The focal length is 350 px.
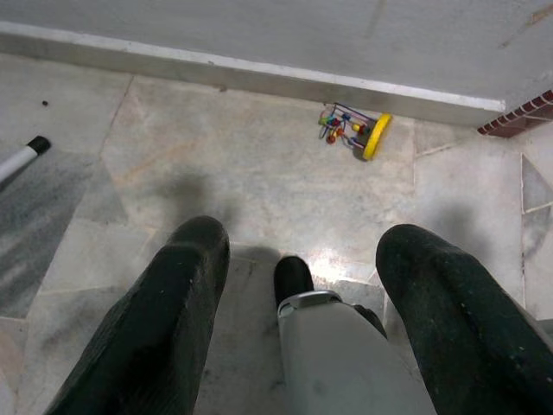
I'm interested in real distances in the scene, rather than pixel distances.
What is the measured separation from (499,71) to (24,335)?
910 millimetres

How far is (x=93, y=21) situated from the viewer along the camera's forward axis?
57.2 centimetres

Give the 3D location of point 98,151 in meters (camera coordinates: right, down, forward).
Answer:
(-0.349, -0.106, 0.685)

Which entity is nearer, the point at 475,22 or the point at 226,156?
the point at 475,22

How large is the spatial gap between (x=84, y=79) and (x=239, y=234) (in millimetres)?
440

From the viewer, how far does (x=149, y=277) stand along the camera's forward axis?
6.7 centimetres

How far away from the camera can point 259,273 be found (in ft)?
2.162

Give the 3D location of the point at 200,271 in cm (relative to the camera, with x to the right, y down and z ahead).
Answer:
(-1.5, 1.3, 7.1)

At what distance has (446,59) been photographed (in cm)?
51.7

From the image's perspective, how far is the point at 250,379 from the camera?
0.637 m

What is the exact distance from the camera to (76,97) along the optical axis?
2.288 feet

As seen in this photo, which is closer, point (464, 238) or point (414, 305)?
point (414, 305)

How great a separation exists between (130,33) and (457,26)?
500 millimetres

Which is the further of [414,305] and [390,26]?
[390,26]

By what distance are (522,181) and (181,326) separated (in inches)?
31.51

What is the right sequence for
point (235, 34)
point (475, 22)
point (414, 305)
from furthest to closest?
point (235, 34), point (475, 22), point (414, 305)

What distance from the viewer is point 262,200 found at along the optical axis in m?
0.674

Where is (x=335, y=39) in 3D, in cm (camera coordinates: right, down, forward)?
(8.4, -24.3, 51.3)

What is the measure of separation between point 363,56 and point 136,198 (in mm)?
475

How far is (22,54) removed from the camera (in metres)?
0.700

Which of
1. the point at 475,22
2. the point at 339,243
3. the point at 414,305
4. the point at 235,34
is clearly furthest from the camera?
the point at 339,243

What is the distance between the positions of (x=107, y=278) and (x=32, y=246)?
0.508ft

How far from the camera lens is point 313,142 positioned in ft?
2.249
